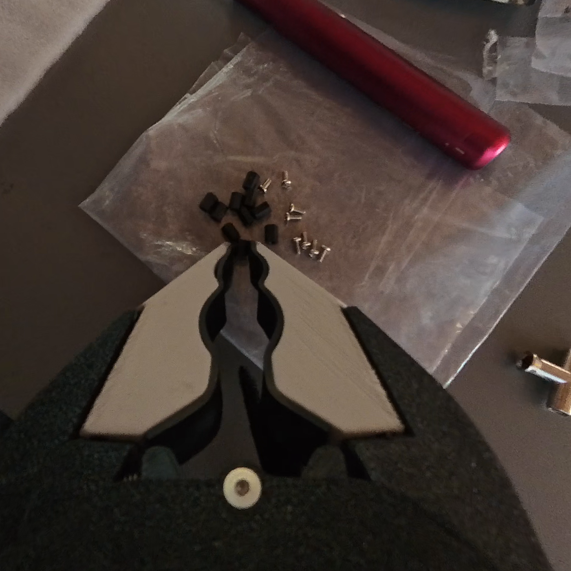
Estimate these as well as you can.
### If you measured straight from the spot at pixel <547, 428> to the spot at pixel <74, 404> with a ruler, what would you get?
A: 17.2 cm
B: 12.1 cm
A

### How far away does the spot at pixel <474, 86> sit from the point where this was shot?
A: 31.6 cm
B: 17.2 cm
B

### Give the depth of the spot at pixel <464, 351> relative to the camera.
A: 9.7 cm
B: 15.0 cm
B

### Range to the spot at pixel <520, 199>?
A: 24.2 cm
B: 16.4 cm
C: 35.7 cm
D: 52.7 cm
B

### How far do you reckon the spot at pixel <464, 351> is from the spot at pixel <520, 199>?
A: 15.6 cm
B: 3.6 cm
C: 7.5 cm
C

